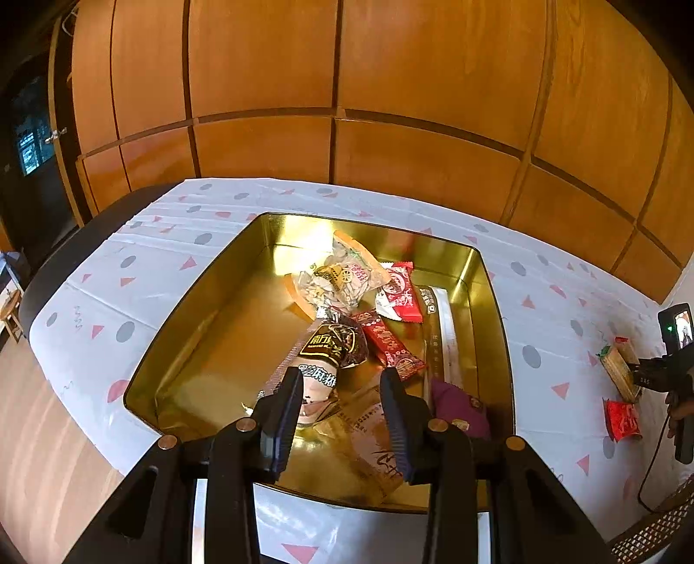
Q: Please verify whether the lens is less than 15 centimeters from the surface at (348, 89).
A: No
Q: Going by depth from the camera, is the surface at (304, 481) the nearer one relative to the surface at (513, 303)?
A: Yes
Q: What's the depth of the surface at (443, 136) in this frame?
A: 39.4 centimeters
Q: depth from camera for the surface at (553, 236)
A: 44.1 centimeters
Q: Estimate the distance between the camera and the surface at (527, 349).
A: 24.5 centimeters
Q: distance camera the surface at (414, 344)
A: 24.2 centimeters
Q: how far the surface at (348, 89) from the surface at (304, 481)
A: 56.6 centimeters
